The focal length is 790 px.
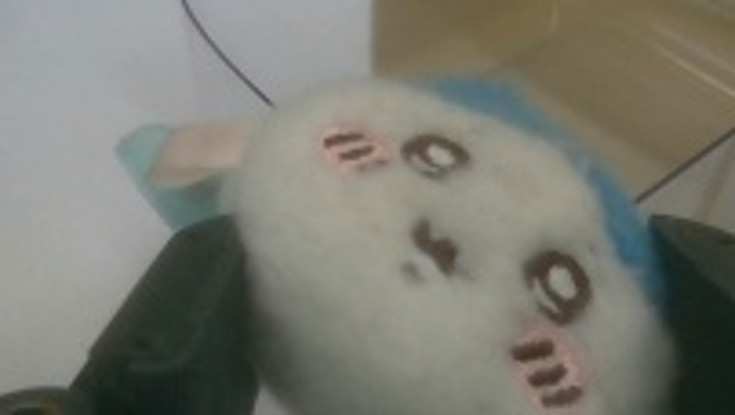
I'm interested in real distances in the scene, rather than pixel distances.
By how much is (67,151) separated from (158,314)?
22.5 cm

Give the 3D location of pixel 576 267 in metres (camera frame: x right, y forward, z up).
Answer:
(0.022, 0.082, -0.006)

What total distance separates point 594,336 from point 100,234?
0.204 m

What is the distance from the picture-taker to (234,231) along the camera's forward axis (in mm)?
93

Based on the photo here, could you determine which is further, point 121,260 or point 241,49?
point 121,260

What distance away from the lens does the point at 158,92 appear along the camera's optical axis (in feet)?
0.998

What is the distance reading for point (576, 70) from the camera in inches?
11.13

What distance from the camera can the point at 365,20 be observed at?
25.2cm

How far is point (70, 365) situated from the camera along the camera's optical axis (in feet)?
0.721

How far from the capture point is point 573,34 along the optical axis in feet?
0.979

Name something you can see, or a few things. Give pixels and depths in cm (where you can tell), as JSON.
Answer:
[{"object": "bottom clear drawer", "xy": [303, 16]}, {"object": "little fluffy toy", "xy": [456, 329], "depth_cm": 7.7}]

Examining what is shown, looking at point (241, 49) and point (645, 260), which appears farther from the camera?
point (241, 49)

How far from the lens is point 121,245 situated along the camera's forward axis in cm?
25.0

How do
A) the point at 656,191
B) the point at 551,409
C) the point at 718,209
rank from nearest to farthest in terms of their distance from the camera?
the point at 551,409
the point at 656,191
the point at 718,209

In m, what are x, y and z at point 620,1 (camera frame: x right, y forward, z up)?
(0.101, 0.313, 0.082)

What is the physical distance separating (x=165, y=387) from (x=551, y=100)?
0.743 feet

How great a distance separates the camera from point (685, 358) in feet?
0.278
